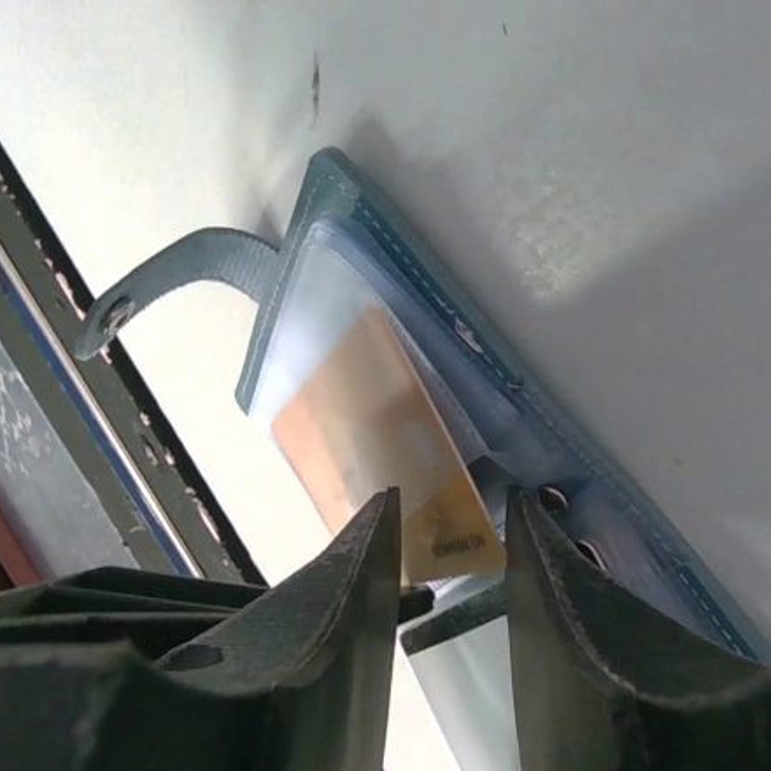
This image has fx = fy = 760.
Please say distance from gripper finger tip until the tan-orange card seen at (358, 428). Write numbers in words.
three centimetres
Is the gripper going to be short of the small blue folding card holder seen at (353, 254) even after moving 6 centimetres in the direction it points? Write 1 for yes and 0 for no.
0
Which way must you shift to be aligned with the small blue folding card holder seen at (353, 254): left or right?
left
